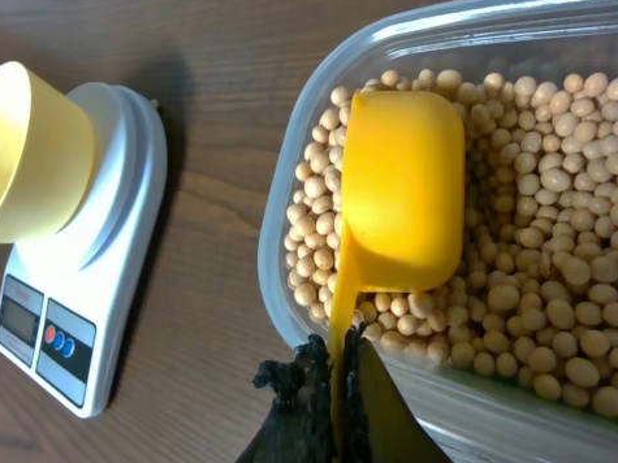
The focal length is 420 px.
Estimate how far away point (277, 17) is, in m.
0.271
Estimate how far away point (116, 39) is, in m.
0.374
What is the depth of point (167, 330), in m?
0.261
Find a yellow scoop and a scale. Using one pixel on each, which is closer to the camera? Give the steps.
Yellow scoop: at (403, 145), depth ≈ 11.1 cm
Scale: at (72, 272), depth ≈ 28.0 cm
Compare the depths: 11.1 < 28.0
Answer: yellow scoop
